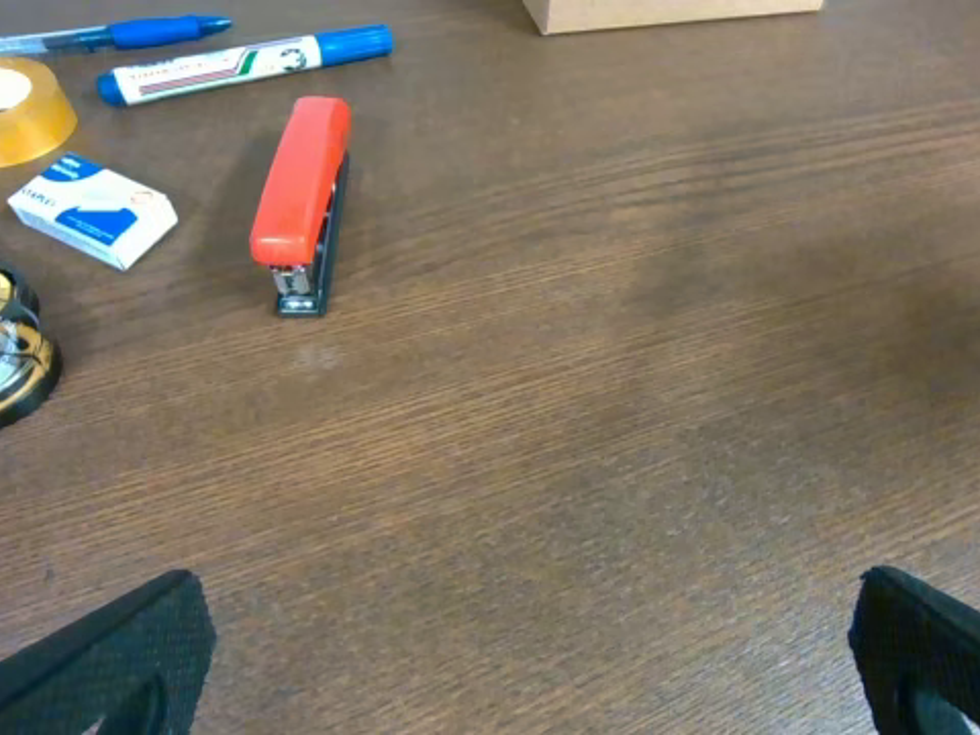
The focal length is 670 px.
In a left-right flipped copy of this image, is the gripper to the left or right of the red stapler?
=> left
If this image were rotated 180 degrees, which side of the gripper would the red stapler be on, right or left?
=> right
